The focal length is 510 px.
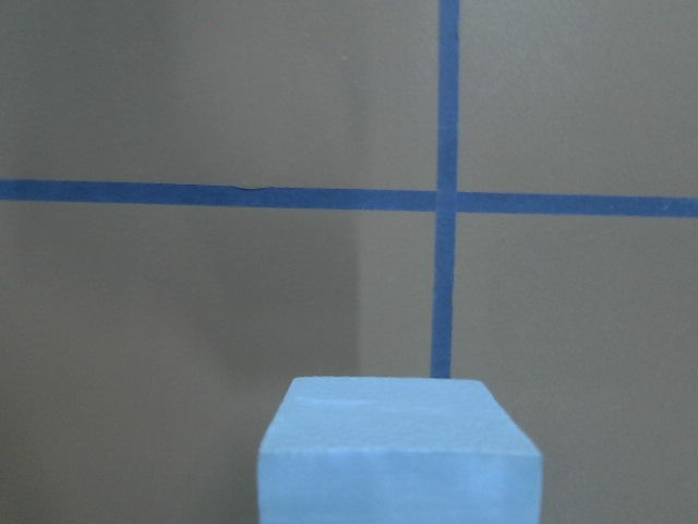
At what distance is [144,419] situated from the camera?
0.241m

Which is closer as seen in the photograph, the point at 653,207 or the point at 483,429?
the point at 483,429

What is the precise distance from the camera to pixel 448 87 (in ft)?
0.791

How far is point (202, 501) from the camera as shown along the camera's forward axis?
0.798 ft

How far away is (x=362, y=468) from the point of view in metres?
0.112

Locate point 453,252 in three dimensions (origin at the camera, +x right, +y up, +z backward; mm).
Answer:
(50, 6, -244)

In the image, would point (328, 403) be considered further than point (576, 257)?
No

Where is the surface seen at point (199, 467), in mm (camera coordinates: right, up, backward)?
(-72, -98, -243)

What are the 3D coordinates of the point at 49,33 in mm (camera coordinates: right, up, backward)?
(-140, 108, -236)

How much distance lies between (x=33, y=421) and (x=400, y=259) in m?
0.192

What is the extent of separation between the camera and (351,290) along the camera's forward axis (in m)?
0.243

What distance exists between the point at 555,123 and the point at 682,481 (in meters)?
0.189

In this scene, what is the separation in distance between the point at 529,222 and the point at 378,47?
0.110 metres

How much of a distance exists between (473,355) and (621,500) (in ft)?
0.343

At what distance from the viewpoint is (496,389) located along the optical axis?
0.247 metres

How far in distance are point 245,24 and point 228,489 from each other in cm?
22.1

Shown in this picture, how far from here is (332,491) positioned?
11.1 cm

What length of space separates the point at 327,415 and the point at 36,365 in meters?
0.179

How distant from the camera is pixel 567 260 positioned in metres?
0.246

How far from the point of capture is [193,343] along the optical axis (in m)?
0.241

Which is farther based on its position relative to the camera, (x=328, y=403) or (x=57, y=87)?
(x=57, y=87)
